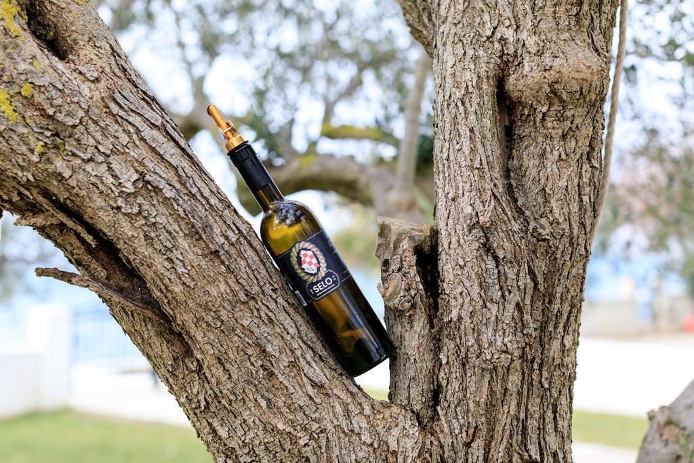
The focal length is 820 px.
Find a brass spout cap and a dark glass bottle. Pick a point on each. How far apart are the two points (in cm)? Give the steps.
Brass spout cap: at (226, 128), depth ≈ 83.1 cm
Dark glass bottle: at (312, 265), depth ≈ 82.5 cm
Gap across the image ≈ 16.4 cm
Depth gap = 83.1 - 82.5 = 0.6 cm
Straight-line distance = √(gap across the image² + depth gap²) = √(16.4² + 0.6²) = 16.4 cm
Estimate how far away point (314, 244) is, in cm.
83.0
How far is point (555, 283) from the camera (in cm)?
82.1
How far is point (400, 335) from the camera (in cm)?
83.9
